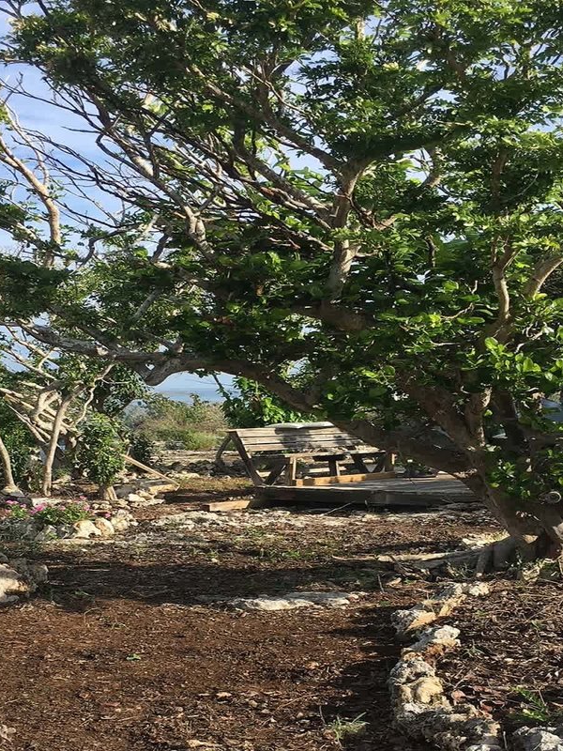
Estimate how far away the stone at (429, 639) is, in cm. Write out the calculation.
Edges: (405, 649), (459, 638)
Real size: about 29.5 cm
Size in pixels = sqrt((459 - 405)^2 + (649 - 638)^2) = 55 px
Focal length: about 1010 px
Distance from the camera = focal length * real size / size in pixels = 1010 * 29.5 / 55 = 541.7 cm
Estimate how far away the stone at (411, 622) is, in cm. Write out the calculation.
Edges: (392, 627), (434, 612)
Real size: about 27.1 cm
Size in pixels = sqrt((434 - 392)^2 + (627 - 612)^2) = 45 px
Distance from the camera = focal length * real size / size in pixels = 1010 * 27.1 / 45 = 608.2 cm
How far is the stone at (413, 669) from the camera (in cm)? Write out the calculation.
Edges: (387, 678), (435, 672)
Real size: about 23.9 cm
Size in pixels = sqrt((435 - 387)^2 + (678 - 672)^2) = 48 px
Distance from the camera = focal length * real size / size in pixels = 1010 * 23.9 / 48 = 502.9 cm
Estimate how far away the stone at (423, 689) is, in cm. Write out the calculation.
Edges: (396, 696), (443, 690)
Real size: about 22.0 cm
Size in pixels = sqrt((443 - 396)^2 + (696 - 690)^2) = 47 px
Distance from the camera = focal length * real size / size in pixels = 1010 * 22.0 / 47 = 472.8 cm
